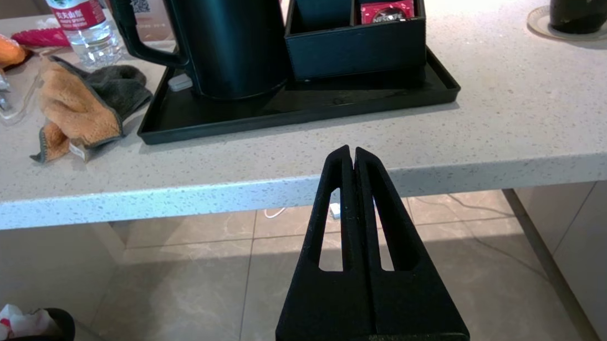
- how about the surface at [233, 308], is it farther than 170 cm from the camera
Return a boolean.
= false
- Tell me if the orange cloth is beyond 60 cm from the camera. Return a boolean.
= false
